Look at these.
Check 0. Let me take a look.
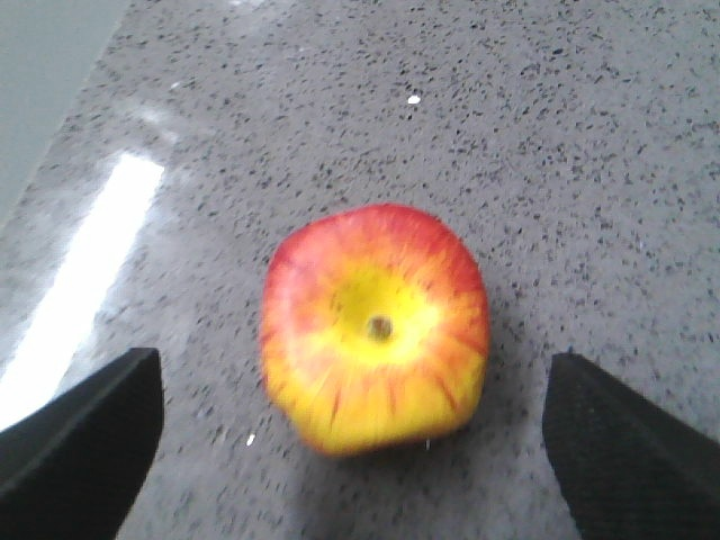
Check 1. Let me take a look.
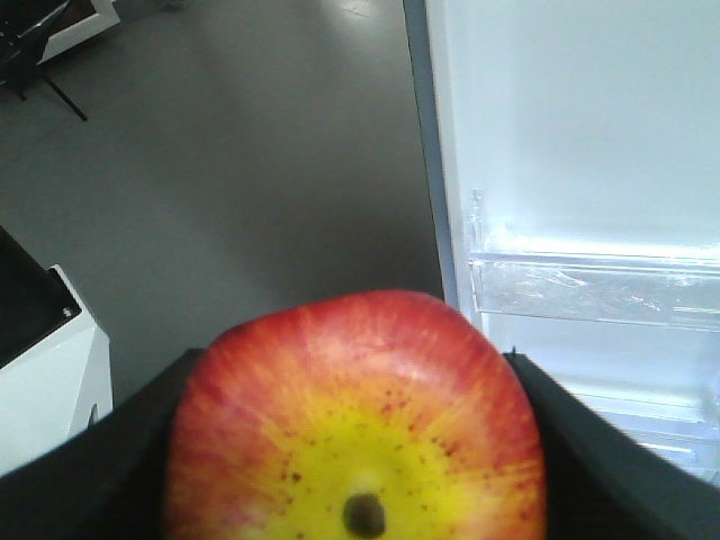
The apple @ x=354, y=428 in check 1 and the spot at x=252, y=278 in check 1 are 153.0 cm apart.
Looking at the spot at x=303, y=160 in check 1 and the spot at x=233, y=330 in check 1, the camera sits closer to the spot at x=233, y=330 in check 1.
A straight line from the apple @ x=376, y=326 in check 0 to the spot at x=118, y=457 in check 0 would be 6.9 cm long.
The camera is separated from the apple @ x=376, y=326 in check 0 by 14.6 cm.
